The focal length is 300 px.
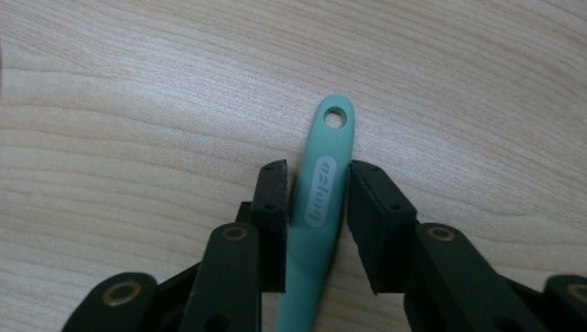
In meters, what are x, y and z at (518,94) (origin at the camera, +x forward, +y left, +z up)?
(0.111, -0.084, 0.026)

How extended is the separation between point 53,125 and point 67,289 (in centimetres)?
6.3

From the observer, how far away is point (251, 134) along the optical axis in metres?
0.113

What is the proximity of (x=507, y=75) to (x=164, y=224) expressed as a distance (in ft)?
0.460

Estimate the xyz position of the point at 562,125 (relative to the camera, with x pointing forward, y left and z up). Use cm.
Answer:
(11.1, -10.0, 1.5)

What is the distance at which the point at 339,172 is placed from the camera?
9.0cm

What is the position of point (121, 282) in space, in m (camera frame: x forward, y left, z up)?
(0.058, 0.033, -0.023)

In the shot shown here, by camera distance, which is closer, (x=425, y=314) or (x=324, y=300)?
(x=425, y=314)

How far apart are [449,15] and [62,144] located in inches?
6.07

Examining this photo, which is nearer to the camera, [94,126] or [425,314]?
[425,314]

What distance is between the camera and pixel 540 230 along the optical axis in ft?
0.362

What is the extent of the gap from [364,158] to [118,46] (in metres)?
0.103

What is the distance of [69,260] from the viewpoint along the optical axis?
4.48 inches

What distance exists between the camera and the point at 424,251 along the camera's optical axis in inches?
2.46

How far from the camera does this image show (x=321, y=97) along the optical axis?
0.112m

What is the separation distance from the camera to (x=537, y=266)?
110 millimetres

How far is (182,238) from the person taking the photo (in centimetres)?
11.3

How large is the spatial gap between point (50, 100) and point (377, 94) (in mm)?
125

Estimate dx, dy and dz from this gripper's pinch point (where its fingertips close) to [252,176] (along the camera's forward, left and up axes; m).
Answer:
(0.000, 0.024, 0.003)

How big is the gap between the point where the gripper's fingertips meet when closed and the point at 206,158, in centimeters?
4.2

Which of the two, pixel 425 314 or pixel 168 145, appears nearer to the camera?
pixel 425 314

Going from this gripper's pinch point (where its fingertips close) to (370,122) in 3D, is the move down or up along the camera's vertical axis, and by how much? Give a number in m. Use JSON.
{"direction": "up", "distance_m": 0.023}

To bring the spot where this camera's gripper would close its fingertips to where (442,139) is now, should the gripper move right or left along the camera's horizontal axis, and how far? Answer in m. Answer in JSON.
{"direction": "right", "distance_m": 0.047}

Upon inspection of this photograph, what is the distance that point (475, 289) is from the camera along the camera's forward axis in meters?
0.052
